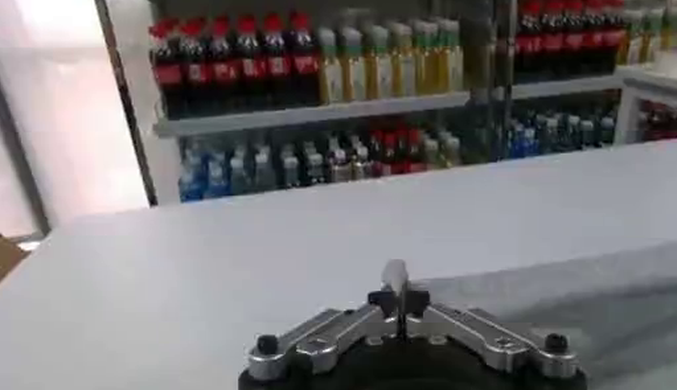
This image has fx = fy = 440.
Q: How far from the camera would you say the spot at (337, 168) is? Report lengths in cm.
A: 129.2 centimeters
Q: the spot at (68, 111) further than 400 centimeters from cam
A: no
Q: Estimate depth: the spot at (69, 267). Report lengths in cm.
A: 40.1 centimeters
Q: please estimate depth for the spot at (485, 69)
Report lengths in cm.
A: 117.2 centimeters
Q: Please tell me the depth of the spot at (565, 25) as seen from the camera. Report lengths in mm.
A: 1281 millimeters
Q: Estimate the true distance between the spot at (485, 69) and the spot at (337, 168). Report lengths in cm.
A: 50.2 centimeters
